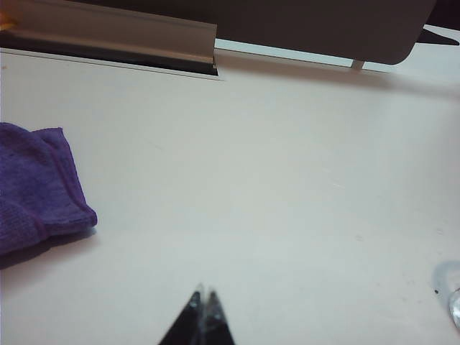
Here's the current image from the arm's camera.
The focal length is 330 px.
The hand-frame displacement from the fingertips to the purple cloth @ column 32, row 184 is 158 millimetres left, 58 millimetres down and 163 millimetres forward.
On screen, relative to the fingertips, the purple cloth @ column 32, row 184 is higher.
